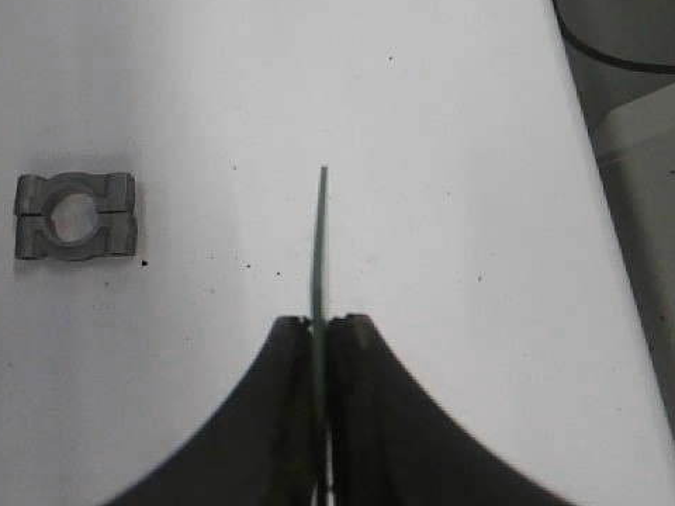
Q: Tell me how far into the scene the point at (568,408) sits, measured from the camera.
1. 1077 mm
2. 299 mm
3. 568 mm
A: 2
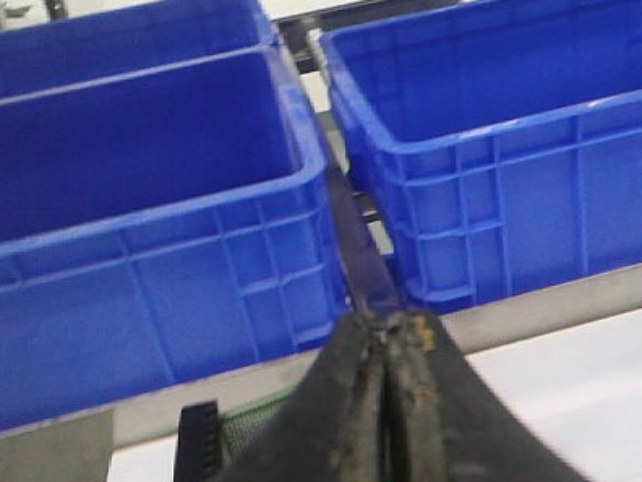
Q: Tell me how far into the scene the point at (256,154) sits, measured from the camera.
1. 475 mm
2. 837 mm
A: 2
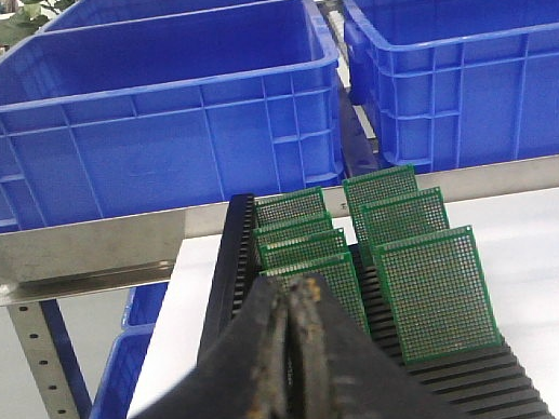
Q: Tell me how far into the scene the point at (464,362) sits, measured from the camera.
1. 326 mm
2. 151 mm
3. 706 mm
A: 1
